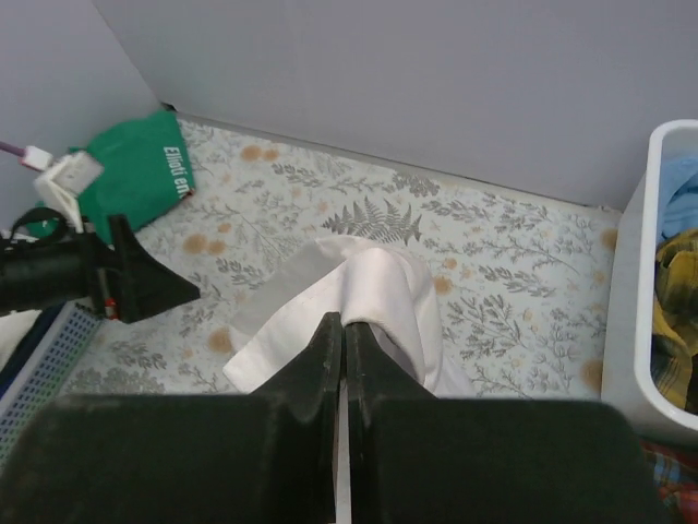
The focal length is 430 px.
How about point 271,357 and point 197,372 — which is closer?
point 271,357

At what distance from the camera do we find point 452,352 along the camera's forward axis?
1.836 ft

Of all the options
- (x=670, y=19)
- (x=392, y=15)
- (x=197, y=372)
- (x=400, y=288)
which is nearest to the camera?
(x=400, y=288)

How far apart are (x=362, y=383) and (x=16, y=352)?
59.9 centimetres

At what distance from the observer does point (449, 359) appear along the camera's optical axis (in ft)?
1.813

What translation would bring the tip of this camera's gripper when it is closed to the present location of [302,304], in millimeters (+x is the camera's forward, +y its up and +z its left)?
(18, 5, 17)

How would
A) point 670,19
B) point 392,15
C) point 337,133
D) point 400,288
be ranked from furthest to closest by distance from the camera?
1. point 337,133
2. point 392,15
3. point 670,19
4. point 400,288

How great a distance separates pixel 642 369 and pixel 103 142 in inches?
33.32

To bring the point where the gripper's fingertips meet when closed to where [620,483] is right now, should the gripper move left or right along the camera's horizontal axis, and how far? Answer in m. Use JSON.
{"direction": "right", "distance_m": 0.020}

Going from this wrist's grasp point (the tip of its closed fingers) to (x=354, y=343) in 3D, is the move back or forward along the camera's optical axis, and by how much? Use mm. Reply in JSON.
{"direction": "back", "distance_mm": 39}

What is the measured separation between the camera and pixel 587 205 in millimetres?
650

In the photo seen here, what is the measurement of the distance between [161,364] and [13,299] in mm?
272

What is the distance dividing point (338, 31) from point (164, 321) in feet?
1.587

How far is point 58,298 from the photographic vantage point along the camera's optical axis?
388 mm

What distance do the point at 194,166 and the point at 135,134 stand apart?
11.1 centimetres

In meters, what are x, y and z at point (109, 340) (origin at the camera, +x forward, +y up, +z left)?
(0.636, -0.109, 0.359)

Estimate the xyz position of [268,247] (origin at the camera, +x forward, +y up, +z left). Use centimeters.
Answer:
(67.7, 3.1, 12.7)

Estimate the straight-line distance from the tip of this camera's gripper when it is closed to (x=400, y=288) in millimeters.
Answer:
26

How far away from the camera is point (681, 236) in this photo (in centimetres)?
47.8

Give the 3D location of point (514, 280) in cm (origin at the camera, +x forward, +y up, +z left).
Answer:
(59.5, -1.8, -22.9)

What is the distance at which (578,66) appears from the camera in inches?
19.29

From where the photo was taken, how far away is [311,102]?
71.2 cm

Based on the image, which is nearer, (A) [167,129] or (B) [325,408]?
(B) [325,408]

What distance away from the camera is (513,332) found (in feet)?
1.839

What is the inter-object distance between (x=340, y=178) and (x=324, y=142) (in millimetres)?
102

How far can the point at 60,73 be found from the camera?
0.705 metres
